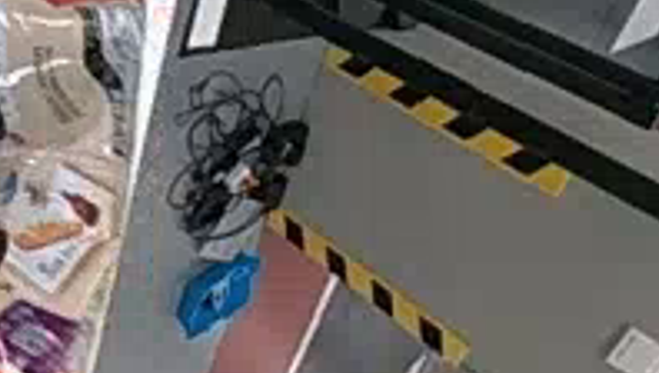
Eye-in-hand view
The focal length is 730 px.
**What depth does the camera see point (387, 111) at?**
86.1 inches

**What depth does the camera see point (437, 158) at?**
84.2 inches

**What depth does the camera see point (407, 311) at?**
91.0 inches

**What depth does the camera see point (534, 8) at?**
150.0 inches

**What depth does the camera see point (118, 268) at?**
77.1 inches

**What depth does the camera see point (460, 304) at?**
87.0 inches

